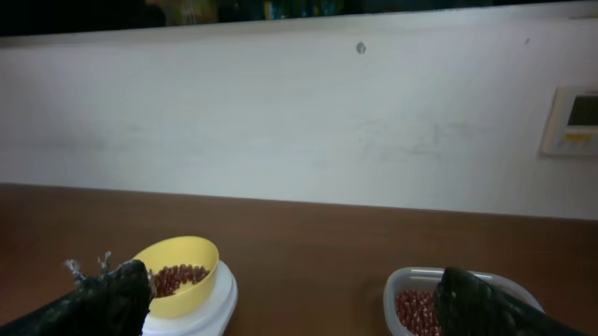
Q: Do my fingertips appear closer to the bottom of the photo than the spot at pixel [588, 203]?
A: Yes.
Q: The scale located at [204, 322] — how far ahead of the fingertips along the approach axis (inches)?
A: Looks like 7.3in.
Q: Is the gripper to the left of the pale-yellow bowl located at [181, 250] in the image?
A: No.
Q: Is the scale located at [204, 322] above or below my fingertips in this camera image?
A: The scale located at [204, 322] appears below the fingertips in the camera image.
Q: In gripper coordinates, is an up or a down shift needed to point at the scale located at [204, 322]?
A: In the end effector's frame, the vertical direction toward the scale located at [204, 322] is down.
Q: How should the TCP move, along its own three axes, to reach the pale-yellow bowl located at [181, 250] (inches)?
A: Go 6.7in to the left, 8.9in down and 11.1in forward.
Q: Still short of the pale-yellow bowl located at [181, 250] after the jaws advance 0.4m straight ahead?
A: No.
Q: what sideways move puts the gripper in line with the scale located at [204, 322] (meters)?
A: 0.115m to the left, more or less.
